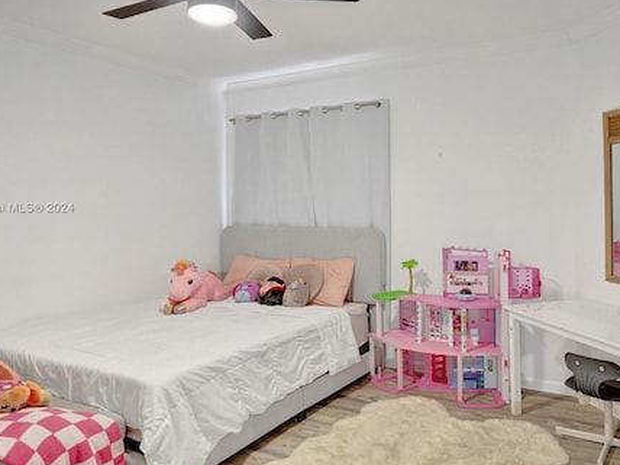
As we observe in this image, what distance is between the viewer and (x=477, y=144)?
358 cm

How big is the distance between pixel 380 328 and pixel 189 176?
2.25 m

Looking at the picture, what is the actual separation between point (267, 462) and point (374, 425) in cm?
70

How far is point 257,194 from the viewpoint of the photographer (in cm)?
464

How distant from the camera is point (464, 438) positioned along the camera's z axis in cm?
274

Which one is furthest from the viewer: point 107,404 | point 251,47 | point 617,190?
point 251,47

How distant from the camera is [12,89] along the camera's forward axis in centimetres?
322

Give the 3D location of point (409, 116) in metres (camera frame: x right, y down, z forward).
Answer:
(0.84, -0.97, 3.86)

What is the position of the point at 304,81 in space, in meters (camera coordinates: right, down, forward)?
(-0.04, -1.40, 4.33)

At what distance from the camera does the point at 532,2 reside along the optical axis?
267 centimetres

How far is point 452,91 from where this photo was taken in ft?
12.0

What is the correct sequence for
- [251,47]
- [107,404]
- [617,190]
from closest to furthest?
[107,404], [617,190], [251,47]

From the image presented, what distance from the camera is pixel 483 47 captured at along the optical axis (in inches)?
135

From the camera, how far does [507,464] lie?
2.44 meters

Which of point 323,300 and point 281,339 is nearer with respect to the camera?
point 281,339

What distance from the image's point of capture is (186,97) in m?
4.45

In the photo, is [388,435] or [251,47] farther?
[251,47]

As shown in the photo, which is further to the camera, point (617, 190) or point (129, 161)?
point (129, 161)

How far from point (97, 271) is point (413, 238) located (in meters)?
2.48

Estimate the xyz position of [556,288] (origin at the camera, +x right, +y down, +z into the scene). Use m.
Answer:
(1.79, 0.41, 3.31)

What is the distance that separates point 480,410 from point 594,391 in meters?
0.92

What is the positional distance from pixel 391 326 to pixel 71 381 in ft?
7.89

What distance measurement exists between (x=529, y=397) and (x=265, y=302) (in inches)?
80.4
